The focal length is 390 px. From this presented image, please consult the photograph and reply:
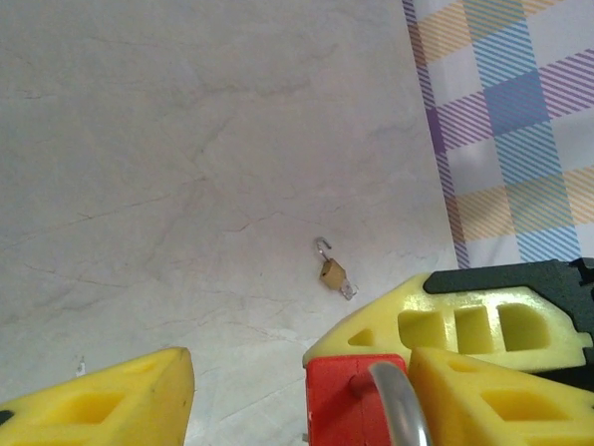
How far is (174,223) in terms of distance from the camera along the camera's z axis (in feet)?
0.966

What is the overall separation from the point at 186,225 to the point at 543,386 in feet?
0.873

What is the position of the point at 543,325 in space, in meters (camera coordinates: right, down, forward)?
(0.060, 0.025, 0.095)

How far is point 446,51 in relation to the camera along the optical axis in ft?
2.407

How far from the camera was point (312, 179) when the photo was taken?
42.1cm

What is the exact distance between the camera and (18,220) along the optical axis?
0.730 feet

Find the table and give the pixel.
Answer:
(183, 129)

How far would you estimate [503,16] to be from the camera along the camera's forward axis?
0.665 meters

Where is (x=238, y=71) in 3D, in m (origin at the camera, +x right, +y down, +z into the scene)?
(-0.055, -0.144, 0.369)

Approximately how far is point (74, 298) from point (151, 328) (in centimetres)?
5.5

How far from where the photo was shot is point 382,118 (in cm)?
55.9

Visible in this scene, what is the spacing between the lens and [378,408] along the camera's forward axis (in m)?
0.076

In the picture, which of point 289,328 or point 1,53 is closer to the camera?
point 1,53

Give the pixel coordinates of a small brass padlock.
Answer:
(332, 271)

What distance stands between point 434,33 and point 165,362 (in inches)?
32.54

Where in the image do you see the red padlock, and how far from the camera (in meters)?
[351, 408], 0.076 meters

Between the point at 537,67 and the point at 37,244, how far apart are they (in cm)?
73.8

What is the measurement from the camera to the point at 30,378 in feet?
0.702

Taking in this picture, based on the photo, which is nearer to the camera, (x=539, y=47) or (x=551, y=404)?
(x=551, y=404)

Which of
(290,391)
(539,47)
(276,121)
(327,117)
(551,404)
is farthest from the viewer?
(539,47)
